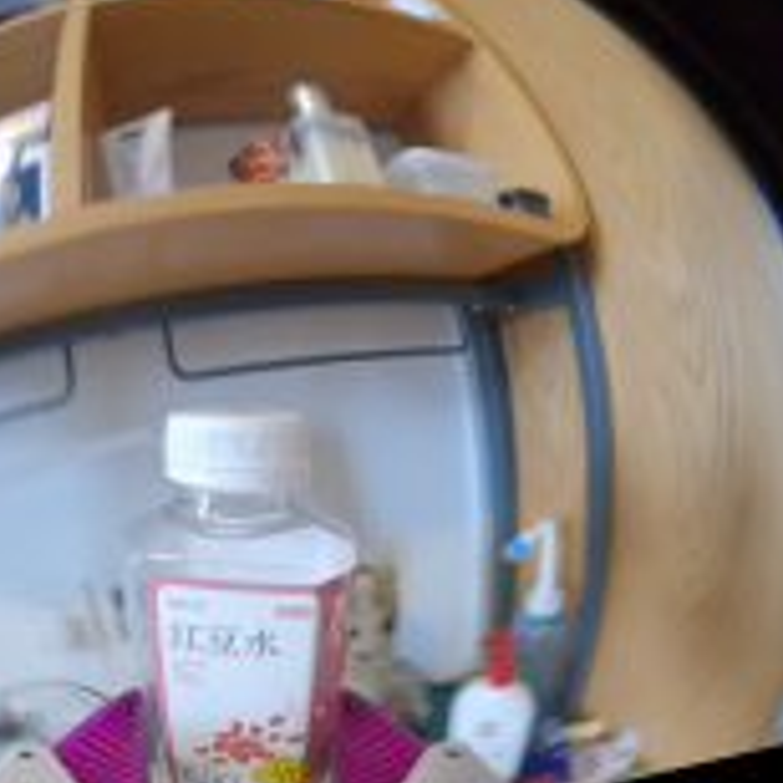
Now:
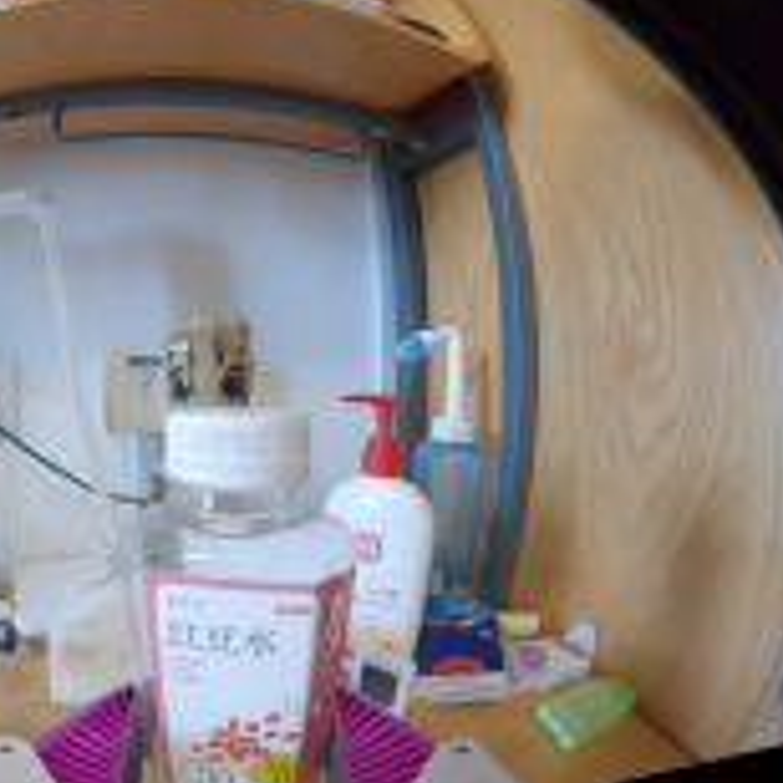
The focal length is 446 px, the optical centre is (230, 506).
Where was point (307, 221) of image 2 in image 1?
[406, 390]
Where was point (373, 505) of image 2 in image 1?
[491, 702]
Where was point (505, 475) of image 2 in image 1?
[582, 630]
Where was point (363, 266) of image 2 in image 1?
[458, 425]
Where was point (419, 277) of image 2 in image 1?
[509, 434]
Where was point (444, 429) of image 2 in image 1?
[537, 603]
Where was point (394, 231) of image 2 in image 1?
[484, 388]
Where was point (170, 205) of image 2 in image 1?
[282, 399]
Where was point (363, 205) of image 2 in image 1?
[452, 357]
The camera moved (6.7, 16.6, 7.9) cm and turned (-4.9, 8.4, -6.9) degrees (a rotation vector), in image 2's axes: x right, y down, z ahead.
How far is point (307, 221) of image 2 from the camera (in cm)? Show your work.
Match in image 1: (406, 390)
Lens distortion: too large to triangulate
Estimated depth: about 42.5 cm
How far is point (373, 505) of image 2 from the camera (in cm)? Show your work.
Match in image 1: (491, 702)
Lens distortion: too large to triangulate
Estimated depth: about 26.5 cm
